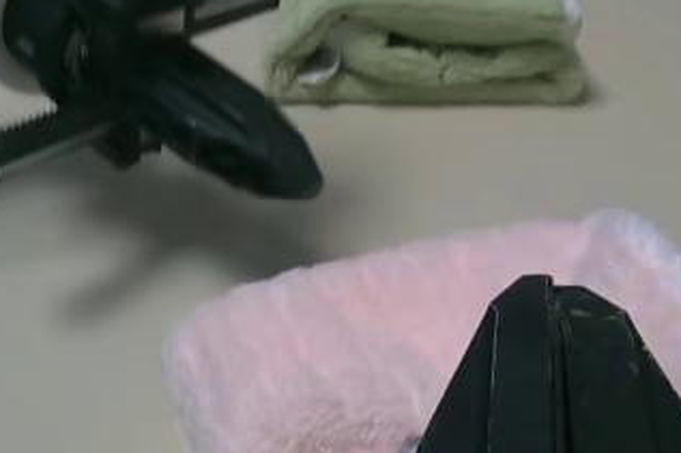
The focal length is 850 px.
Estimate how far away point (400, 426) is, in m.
0.193
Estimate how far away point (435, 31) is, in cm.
44.3
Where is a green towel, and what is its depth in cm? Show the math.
Pixel: (396, 24)
Opposite edges: (280, 23), (578, 23)
Apparent span = 578 - 280 = 298 px
Physical span ≈ 15.4 cm
Distance from the camera = focal length · physical span / apparent span = 850 · 15.4 / 298 = 43.9 cm
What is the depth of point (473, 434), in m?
0.091
